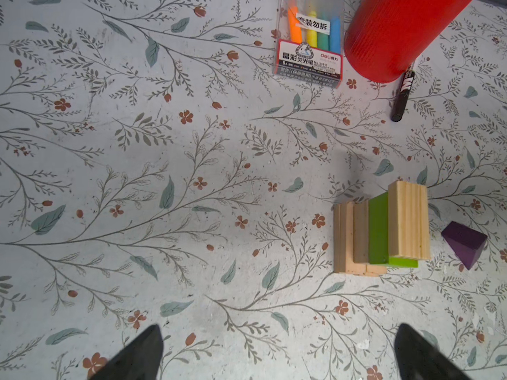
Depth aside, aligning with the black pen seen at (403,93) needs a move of 0.186 metres right and 0.070 metres up.
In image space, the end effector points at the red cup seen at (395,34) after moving up.
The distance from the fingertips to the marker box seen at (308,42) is 0.352 metres.
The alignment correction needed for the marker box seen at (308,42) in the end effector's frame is 0.047 metres right and 0.129 metres up.
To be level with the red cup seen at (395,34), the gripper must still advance 0.282 metres.
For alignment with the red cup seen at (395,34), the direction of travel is right.
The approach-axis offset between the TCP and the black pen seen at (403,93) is 0.308 metres.
